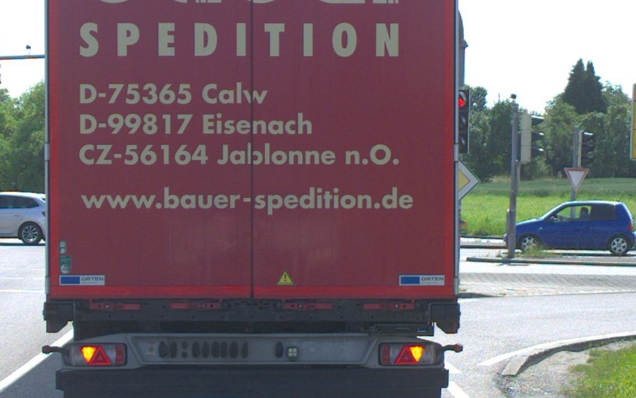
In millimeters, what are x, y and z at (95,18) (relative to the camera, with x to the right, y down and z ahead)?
(-1351, -1087, 11844)

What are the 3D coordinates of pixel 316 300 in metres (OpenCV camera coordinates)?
(-0.01, 0.61, 11.90)

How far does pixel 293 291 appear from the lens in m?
11.9

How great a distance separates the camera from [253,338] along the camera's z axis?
554 inches

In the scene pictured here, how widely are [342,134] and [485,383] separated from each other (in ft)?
17.6

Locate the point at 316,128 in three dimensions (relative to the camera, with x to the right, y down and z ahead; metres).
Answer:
(-0.01, -0.43, 12.07)

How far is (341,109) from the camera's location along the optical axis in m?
12.1

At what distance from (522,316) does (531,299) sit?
3981 mm

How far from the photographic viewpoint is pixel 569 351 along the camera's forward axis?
1962cm

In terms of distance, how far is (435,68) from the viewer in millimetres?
11927

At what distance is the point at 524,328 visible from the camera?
23917 millimetres

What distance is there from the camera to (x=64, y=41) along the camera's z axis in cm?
1183

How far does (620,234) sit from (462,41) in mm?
39575

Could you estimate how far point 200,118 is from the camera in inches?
466

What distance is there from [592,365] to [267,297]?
25.3 ft

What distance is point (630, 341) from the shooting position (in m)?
22.0
